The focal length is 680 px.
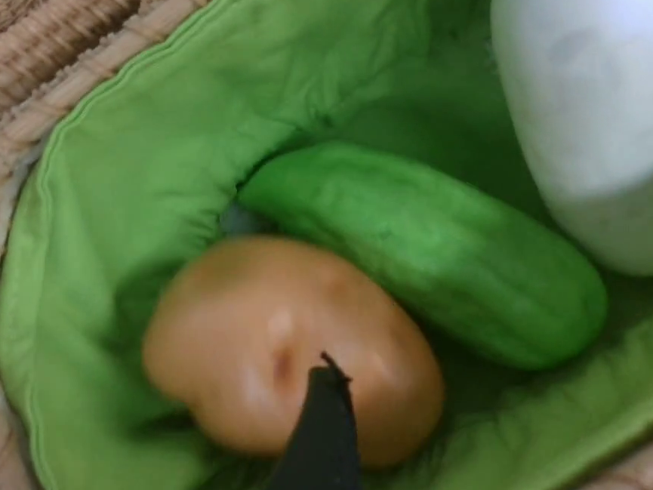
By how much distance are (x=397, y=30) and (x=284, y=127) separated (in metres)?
0.050

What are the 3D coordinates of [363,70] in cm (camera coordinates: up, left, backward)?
(6.1, -1.3, -24.0)

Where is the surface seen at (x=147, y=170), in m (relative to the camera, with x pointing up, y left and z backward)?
(0.023, 0.055, -0.208)

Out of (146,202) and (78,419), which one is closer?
(78,419)

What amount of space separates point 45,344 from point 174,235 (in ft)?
0.189

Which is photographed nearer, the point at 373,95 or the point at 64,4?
the point at 64,4

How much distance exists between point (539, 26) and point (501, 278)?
0.068 meters

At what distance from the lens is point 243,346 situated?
173 millimetres

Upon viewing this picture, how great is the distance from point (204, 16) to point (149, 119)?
0.035m

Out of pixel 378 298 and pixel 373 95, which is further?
pixel 373 95

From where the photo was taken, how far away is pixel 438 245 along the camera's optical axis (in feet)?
0.644

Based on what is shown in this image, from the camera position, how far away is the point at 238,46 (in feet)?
0.645

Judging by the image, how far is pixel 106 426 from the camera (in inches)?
7.09

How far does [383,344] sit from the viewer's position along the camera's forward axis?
183 millimetres

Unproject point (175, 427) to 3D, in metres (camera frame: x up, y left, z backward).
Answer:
(-0.053, 0.043, -0.194)

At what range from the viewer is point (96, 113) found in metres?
0.180

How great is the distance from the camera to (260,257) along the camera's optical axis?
0.188m

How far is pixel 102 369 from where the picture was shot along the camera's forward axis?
189 millimetres

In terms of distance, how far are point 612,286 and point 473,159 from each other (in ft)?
0.198

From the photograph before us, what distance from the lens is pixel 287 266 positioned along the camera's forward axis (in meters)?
0.185

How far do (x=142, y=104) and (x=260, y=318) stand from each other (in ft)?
0.230
